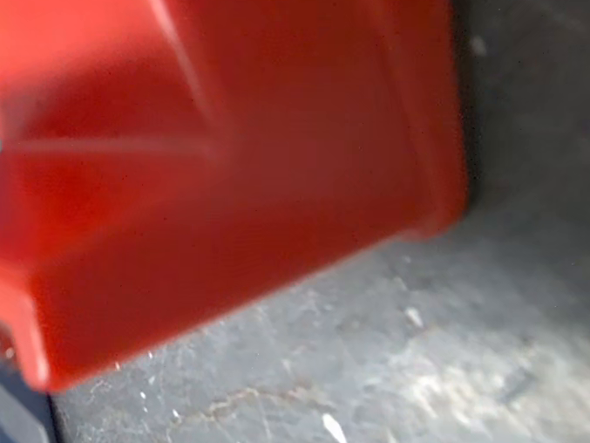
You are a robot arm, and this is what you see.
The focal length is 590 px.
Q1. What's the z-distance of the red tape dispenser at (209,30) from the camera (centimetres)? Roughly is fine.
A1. 6 cm

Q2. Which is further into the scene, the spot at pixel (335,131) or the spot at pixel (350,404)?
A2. The spot at pixel (350,404)

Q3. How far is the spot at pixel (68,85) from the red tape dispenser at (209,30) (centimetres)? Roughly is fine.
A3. 2 cm

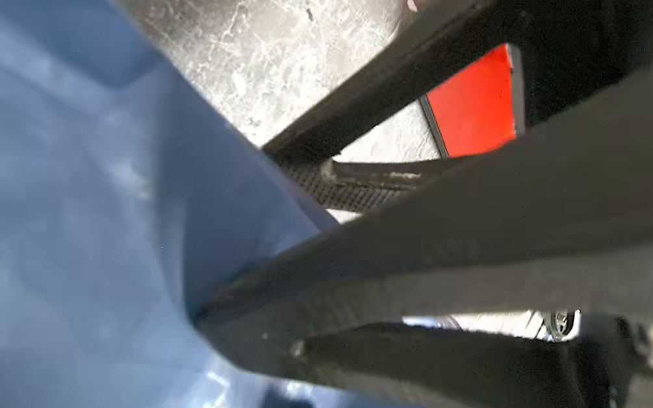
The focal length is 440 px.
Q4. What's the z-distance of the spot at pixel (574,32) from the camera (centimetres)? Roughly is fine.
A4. 7 cm

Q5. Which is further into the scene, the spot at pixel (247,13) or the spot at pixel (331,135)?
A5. The spot at pixel (247,13)

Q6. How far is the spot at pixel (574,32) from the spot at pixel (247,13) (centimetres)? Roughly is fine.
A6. 10 cm

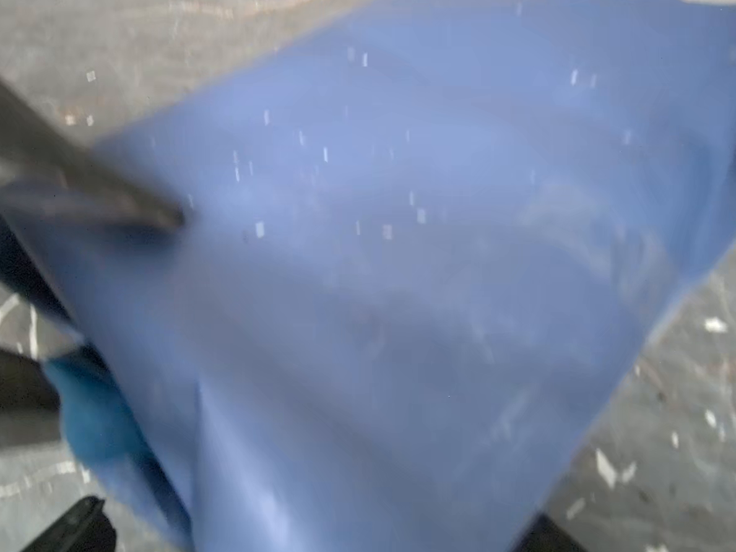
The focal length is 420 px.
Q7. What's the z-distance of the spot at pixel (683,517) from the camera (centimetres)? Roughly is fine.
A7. 14 cm

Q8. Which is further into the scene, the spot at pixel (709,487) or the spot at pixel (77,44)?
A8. The spot at pixel (77,44)

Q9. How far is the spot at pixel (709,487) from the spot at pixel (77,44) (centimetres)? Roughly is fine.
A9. 43 cm

